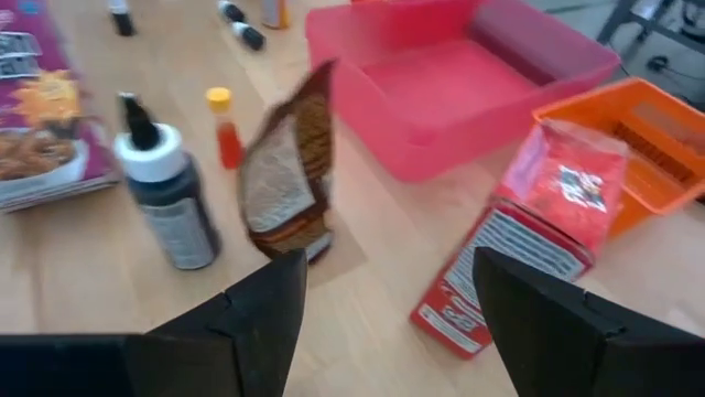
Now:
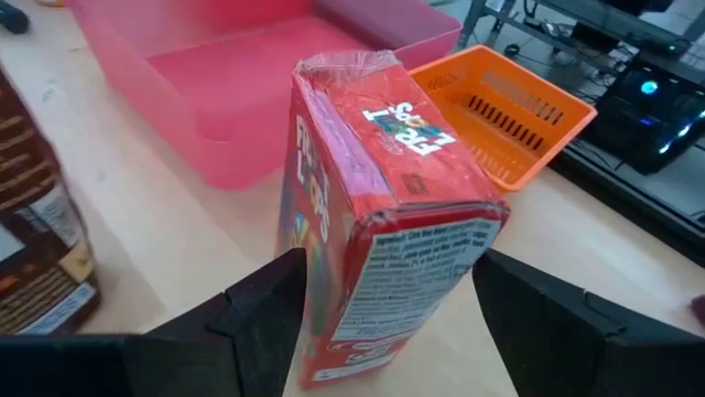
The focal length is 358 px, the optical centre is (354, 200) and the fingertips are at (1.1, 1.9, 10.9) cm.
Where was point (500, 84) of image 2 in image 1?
[653, 116]
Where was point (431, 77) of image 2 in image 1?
[582, 106]
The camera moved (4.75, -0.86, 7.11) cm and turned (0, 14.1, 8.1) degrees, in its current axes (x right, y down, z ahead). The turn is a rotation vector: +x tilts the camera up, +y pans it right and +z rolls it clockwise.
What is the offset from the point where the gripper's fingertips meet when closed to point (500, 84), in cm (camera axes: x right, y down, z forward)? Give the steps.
Match in image 1: (653, 116)
Lens distortion: small, but the point shifts too little to triangulate reliably
Estimated depth ≈ 31.0 cm
Right of the camera ≈ 12.8 cm
Down from the camera ≈ -10.1 cm
From the fingertips = (right, down, depth) − fingertips = (12.8, -10.1, 31.0) − (1.1, 1.9, 10.9) = (11.7, -12.0, 20.1) cm
Between the fingers? no
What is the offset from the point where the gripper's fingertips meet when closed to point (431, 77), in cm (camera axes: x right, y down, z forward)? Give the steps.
Match in image 1: (582, 106)
Lens distortion: small, but the point shifts too little to triangulate reliably
Estimated depth ≈ 27.7 cm
Right of the camera = (x − centre x) × depth / focal length = (431 − 354) × 27.7 / 358 = 6.0 cm
Down from the camera = (y − centre y) × depth / focal length = (77 − 200) × 27.7 / 358 = -9.5 cm
From the fingertips = (right, down, depth) − fingertips = (6.0, -9.5, 27.7) − (1.1, 1.9, 10.9) = (4.9, -11.4, 16.8) cm
Between the fingers? no
